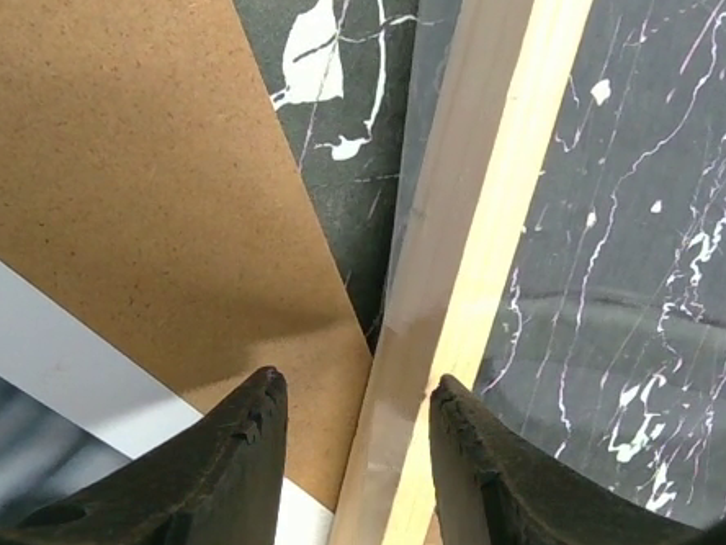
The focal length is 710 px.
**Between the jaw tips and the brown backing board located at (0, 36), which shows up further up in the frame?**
In the frame, the brown backing board located at (0, 36) appears further up.

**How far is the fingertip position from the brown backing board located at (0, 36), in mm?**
Estimated at 89 mm.

